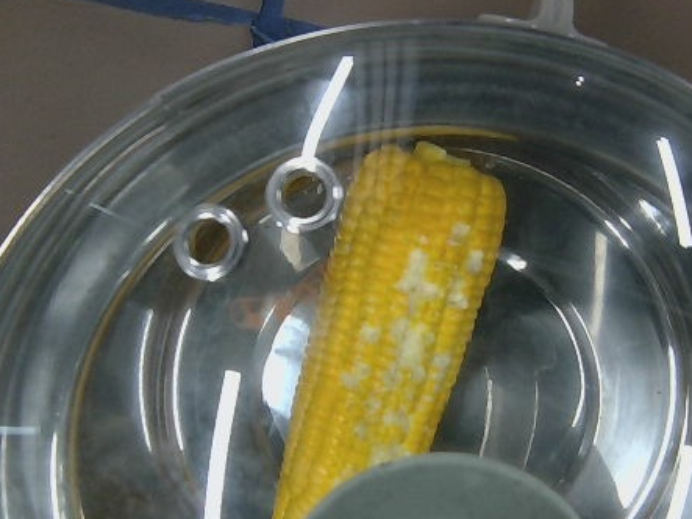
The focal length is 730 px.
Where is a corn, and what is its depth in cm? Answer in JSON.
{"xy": [391, 352], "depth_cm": 22.8}
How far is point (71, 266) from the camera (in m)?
0.19
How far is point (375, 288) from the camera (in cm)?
22.3
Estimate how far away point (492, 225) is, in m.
0.22
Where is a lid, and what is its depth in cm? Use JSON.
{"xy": [634, 336], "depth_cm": 26.1}
